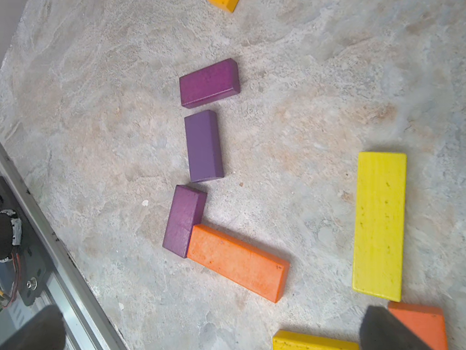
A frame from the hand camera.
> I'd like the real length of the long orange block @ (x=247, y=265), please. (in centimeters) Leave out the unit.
9.1
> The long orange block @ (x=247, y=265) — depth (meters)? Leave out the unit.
0.254
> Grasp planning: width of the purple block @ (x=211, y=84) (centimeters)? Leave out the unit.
3.3
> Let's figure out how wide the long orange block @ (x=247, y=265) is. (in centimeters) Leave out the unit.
3.2
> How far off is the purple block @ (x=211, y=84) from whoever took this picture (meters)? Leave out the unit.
0.294
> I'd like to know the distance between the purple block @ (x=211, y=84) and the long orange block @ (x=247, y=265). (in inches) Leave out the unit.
6.1
